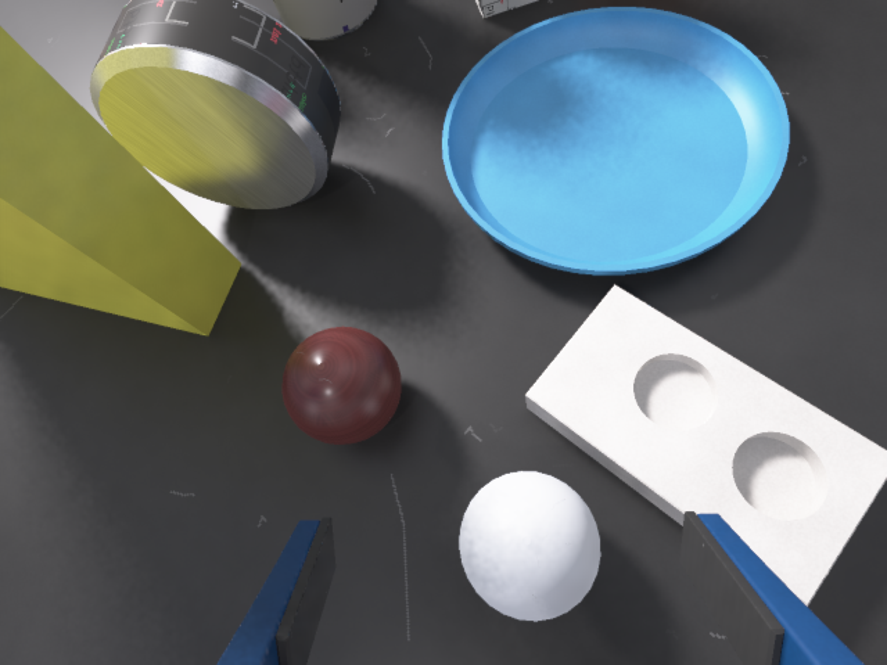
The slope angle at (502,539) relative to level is 20 deg.
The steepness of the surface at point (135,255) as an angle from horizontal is 90 deg.
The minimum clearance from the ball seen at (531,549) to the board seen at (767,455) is 1.5cm.
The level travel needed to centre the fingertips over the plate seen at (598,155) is 15.9cm.
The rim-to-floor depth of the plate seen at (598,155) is 1.2cm.
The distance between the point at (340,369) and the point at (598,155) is 13.8cm.
